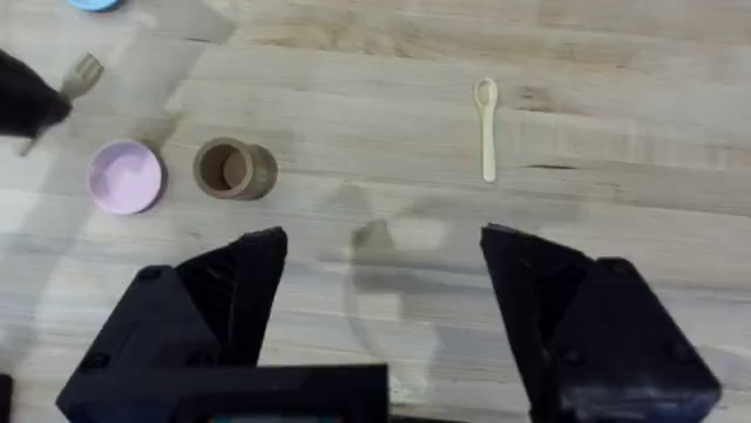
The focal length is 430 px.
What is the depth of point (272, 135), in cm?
46.3
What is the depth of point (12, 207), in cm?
46.1
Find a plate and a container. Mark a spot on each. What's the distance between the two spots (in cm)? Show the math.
Plate: pixel (123, 176), depth ~ 45.7 cm
Container: pixel (234, 168), depth ~ 44.2 cm
Difference in the image plane ~ 12.3 cm
Depth difference = 45.7 - 44.2 = 1.5 cm
Distance = sqrt(difference in the image plane**2 + depth difference**2) = sqrt(12.3**2 + 1.5**2) = 12.4 cm
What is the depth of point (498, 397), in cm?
45.4
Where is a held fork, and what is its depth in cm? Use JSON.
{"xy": [80, 76], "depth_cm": 37.3}
